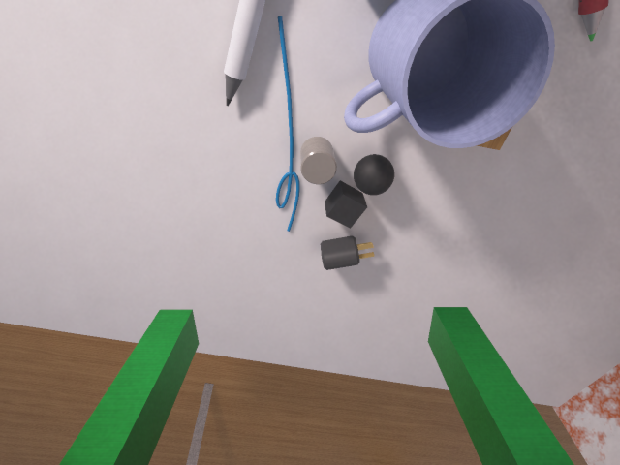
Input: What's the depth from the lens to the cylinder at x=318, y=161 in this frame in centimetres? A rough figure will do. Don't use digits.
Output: thirty centimetres
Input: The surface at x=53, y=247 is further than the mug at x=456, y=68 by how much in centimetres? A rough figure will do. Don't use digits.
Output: ten centimetres
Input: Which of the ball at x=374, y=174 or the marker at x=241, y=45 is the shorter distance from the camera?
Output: the marker
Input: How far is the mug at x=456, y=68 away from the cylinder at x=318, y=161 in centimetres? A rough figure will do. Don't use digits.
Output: fourteen centimetres
